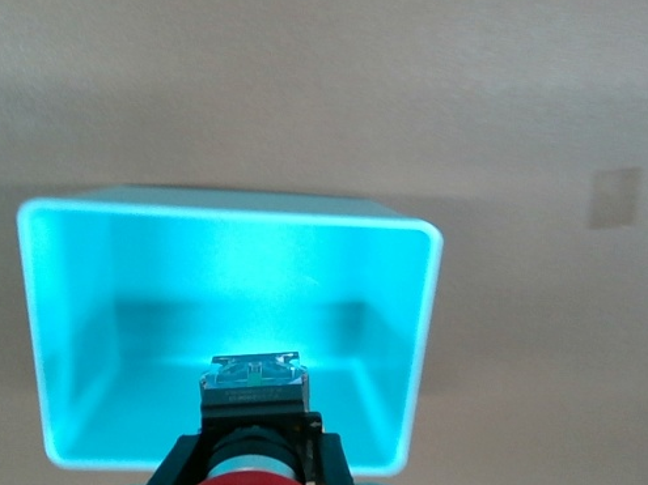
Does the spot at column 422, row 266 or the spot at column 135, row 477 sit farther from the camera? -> spot at column 135, row 477
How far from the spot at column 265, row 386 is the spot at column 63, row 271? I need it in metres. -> 0.094
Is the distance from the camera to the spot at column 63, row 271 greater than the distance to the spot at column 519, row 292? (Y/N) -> N
